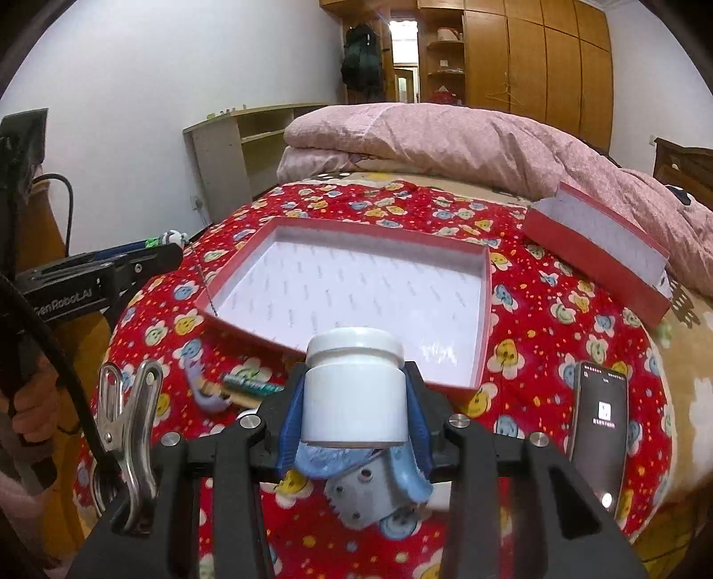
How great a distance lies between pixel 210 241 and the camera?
415mm

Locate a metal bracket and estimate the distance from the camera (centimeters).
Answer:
[370, 495], 15.8 centimeters

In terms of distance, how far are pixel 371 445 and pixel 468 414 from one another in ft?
0.470

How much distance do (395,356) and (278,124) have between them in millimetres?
1885

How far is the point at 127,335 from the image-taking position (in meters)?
0.270

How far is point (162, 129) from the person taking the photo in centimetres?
95.5

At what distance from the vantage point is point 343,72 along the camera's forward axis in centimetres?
218.4

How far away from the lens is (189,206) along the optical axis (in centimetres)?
131.5

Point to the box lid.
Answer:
[597,250]

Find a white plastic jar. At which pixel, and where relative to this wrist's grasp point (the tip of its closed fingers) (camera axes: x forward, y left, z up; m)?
(354, 388), offset (-0.039, 0.002, 0.006)

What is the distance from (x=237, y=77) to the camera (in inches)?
48.74

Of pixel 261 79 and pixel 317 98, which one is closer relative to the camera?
pixel 261 79

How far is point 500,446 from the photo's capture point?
0.066 m

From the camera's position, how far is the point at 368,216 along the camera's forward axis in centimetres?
43.4

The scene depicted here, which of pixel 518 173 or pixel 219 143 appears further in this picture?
pixel 219 143

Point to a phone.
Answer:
[600,423]

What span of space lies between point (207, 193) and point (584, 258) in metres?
1.730

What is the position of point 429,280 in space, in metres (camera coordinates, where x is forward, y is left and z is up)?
(0.294, -0.080, 0.021)

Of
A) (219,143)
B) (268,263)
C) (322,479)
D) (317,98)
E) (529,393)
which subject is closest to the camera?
(322,479)

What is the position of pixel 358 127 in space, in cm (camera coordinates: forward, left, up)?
(70.0, -0.6, 51.1)

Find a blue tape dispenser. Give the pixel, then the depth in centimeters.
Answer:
[339, 461], 16.9 centimeters

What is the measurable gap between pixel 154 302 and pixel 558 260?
59.1 cm
